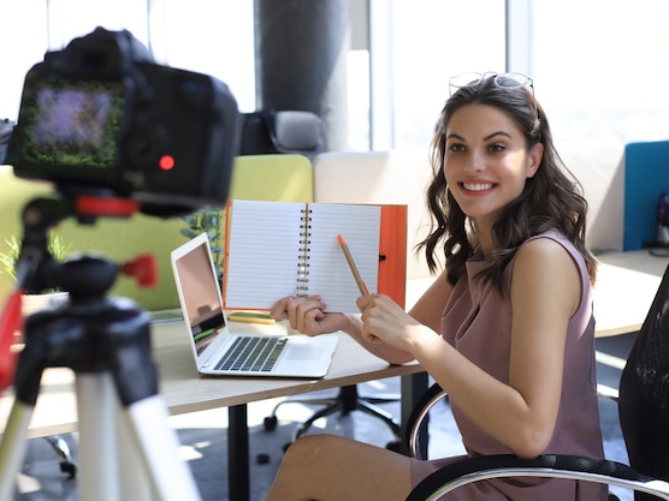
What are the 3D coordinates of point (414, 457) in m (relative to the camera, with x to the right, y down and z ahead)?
(0.16, 0.42, 1.75)

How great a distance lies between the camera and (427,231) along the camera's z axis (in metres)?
3.05

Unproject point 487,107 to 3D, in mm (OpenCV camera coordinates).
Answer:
(284, -265, 1596)

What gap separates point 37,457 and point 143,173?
2.74m

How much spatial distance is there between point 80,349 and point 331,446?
103 cm

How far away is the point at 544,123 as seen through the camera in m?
1.63

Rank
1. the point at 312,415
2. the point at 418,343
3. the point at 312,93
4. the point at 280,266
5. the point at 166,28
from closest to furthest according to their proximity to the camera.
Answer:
the point at 418,343, the point at 280,266, the point at 312,415, the point at 312,93, the point at 166,28

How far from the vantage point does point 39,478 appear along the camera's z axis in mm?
2917

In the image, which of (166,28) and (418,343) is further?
(166,28)

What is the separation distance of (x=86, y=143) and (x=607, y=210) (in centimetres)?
300

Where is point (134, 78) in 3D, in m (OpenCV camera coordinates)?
(-0.16, -0.14, 0.68)

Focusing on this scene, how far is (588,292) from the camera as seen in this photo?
4.87 ft

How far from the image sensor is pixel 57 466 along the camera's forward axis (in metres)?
3.02

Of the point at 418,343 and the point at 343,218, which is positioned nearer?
the point at 418,343

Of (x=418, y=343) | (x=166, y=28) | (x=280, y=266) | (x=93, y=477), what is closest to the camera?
(x=93, y=477)

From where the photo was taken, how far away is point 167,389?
5.49 feet

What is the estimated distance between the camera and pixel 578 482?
153cm

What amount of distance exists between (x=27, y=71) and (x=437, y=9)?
21.6 feet

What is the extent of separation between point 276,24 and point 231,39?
1998 millimetres

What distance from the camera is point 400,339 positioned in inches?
57.1

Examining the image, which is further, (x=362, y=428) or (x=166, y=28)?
(x=166, y=28)

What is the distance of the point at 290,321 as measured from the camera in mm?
1789

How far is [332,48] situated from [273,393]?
4811 mm
